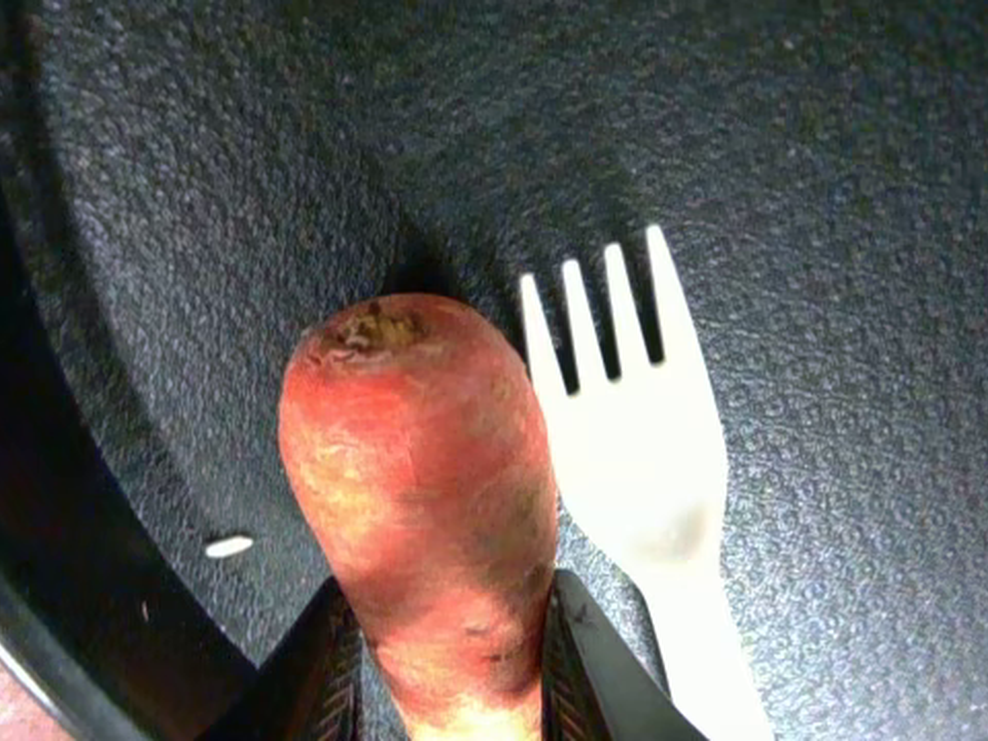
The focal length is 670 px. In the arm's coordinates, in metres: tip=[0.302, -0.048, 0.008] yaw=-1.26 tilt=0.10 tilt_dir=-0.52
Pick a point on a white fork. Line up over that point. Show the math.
White fork: at (637, 445)
Spot straight below the gripper: (452, 608)
Offset right in the picture ≈ 0.028 m
Offset up in the picture ≈ 0.019 m
Picture right, in the arm's axes = (cos(yaw), sin(yaw)) = (cos(-1.26), sin(-1.26)) = (0.306, -0.952)
Picture up, in the arm's axes = (-sin(yaw), cos(yaw)) = (0.952, 0.306)
Move = offset right × picture right + offset up × picture up = 0.028 × (0.306, -0.952) + 0.019 × (0.952, 0.306) = (0.027, -0.021) m
Target = tip + move = (0.302, -0.048) + (0.027, -0.021) = (0.329, -0.069) m
Distance to move = √(0.027² + (-0.021)²) = 0.034 m
Already lined up (within 0.02 m)? 0.034 ≥ 0.02, so no
